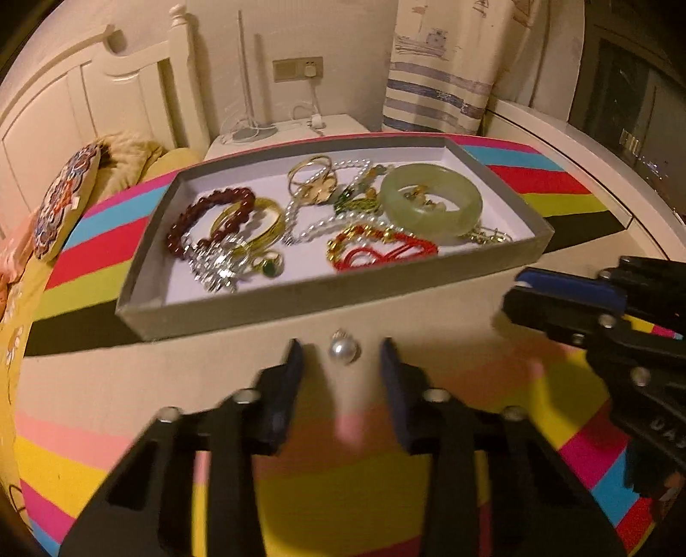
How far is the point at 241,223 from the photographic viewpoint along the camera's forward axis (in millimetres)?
191

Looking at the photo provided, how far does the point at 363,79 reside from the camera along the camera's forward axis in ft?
2.524

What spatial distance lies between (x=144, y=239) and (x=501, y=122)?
0.672 metres

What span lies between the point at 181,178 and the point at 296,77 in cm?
79.4

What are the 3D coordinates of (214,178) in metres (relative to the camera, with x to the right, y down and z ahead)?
(-0.126, -0.103, 0.226)

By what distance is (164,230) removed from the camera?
175 mm

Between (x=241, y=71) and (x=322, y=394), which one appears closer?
(x=322, y=394)

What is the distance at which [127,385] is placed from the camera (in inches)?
4.36

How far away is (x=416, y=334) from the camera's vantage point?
0.446 feet

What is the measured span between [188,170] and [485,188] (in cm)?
28.7

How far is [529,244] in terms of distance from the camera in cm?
14.5

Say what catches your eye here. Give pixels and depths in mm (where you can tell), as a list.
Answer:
- striped cloth (343, 506): 82 mm
- box (300, 302): 133 mm
- bangle (431, 199)

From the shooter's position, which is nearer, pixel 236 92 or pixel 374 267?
pixel 374 267

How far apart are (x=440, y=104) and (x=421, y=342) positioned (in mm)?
729

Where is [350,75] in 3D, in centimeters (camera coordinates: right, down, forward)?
(3.4, -75.5, 74.8)

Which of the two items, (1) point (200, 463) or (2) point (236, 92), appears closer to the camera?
(1) point (200, 463)

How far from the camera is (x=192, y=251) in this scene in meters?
0.160

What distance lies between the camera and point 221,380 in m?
0.119
